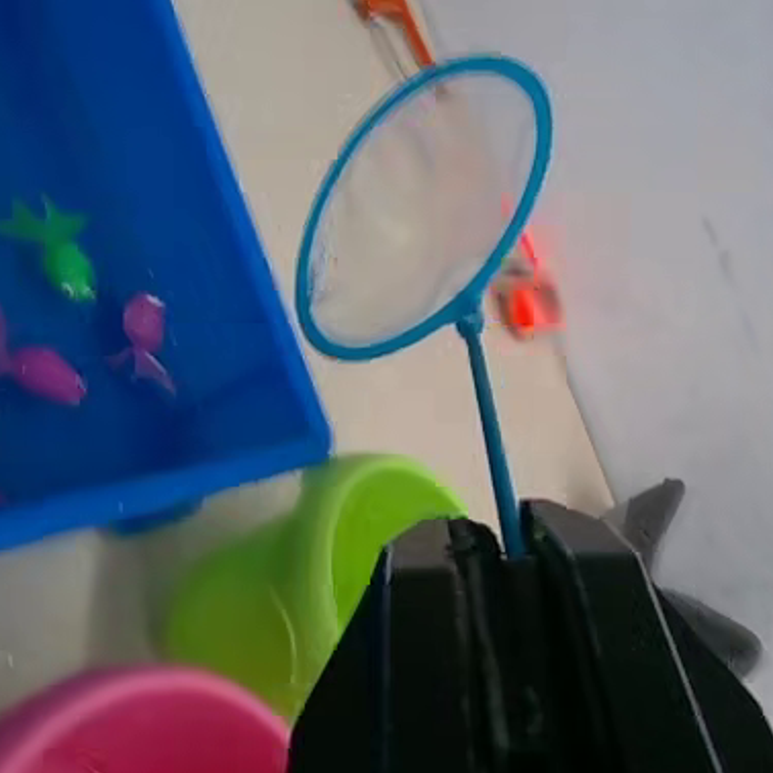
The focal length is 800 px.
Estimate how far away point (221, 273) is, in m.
0.287
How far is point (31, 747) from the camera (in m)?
0.155
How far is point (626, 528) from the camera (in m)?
0.634
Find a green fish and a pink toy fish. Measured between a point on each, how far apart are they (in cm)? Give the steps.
Green fish: pixel (64, 262), depth ~ 28.6 cm
Pink toy fish: pixel (142, 317), depth ~ 29.9 cm
Gap across the image ~ 3.0 cm
Depth gap = 29.9 - 28.6 = 1.3 cm
Total distance = sqrt(gap across the image**2 + depth gap**2) = sqrt(3.0**2 + 1.3**2) = 3.3 cm
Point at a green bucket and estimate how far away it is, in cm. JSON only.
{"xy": [293, 587], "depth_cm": 24.5}
